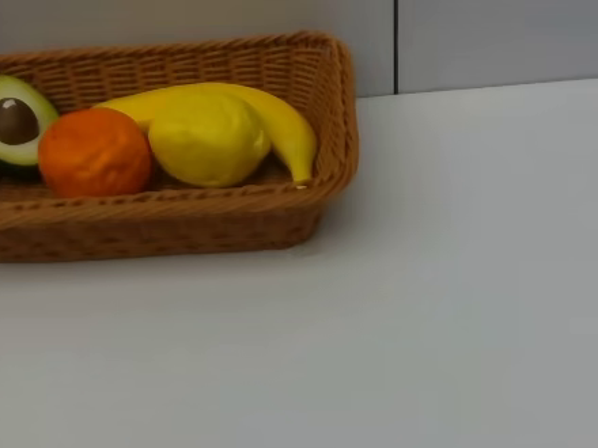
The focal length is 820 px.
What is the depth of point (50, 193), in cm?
60.5
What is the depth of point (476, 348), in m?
0.483
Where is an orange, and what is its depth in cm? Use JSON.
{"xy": [94, 152], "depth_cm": 53.8}
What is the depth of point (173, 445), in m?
0.454
